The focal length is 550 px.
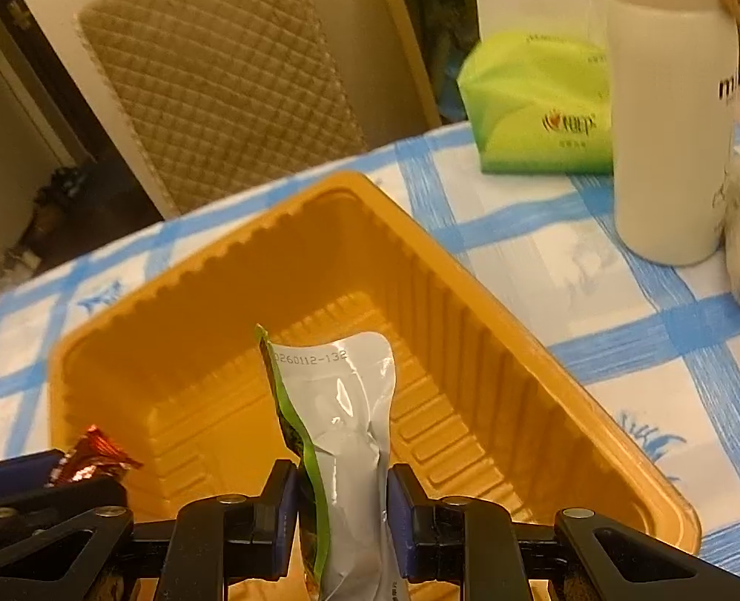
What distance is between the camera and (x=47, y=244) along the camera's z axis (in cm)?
245.7

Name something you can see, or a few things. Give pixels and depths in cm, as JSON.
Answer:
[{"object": "silver-and-green pouch", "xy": [344, 424], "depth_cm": 13.2}]

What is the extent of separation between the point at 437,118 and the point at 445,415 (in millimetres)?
724

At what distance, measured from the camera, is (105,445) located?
7.21 inches

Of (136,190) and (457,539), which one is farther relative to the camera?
(136,190)

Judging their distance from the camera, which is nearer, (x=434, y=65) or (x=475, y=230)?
(x=475, y=230)

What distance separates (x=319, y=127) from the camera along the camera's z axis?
3.475ft

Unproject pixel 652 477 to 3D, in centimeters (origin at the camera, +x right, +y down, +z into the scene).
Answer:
(8.9, 5.3, 15.0)

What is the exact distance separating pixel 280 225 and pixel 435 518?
0.817ft

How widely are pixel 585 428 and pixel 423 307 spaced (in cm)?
11.5

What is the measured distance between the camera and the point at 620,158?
0.277 metres

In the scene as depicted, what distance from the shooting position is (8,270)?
2.218 m

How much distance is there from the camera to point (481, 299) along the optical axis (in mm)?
225

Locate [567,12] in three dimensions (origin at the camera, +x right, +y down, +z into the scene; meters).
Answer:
(0.129, -0.189, 0.310)

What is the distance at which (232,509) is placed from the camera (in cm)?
9.0

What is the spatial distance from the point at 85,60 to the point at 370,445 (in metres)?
1.336

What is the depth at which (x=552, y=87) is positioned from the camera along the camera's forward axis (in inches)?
13.12

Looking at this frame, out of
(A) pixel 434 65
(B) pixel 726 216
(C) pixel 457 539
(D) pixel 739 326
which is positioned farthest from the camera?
(A) pixel 434 65
